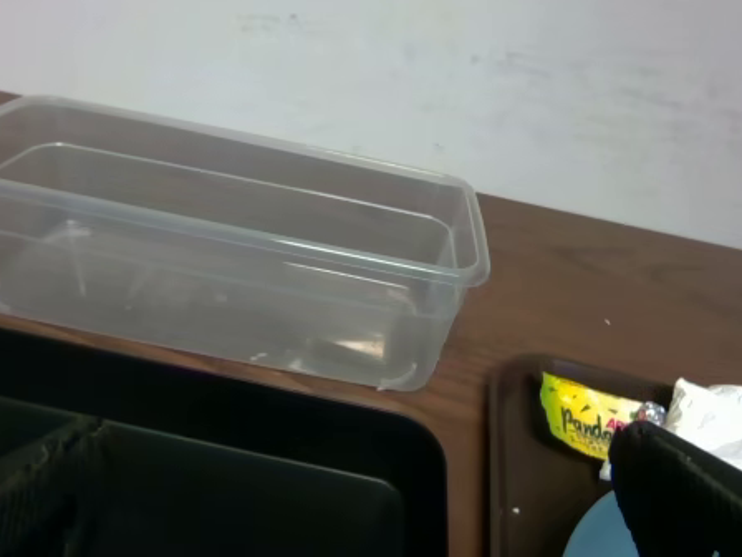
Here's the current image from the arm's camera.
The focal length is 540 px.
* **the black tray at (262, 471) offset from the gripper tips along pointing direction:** 12 centimetres
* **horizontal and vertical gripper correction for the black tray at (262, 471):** left 5 centimetres and down 14 centimetres
